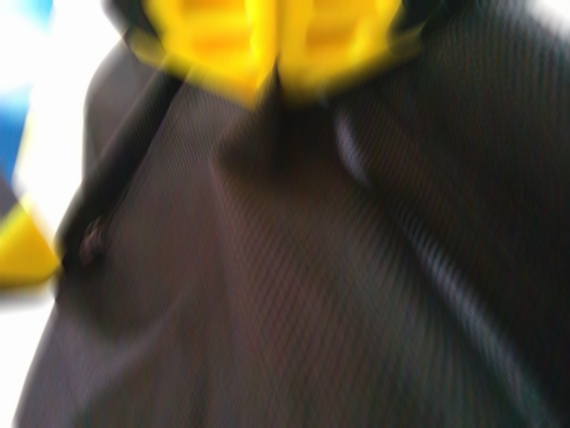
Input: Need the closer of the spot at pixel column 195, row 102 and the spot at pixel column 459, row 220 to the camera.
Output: the spot at pixel column 459, row 220
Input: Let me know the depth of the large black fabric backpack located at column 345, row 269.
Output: 66 millimetres
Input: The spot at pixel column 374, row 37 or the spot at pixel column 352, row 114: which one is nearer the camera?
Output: the spot at pixel column 374, row 37
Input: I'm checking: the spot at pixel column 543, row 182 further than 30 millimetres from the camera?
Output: yes
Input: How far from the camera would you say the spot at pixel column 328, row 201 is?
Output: 77 millimetres
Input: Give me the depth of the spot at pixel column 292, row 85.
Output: 81 millimetres
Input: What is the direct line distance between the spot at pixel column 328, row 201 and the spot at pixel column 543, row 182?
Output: 38 millimetres
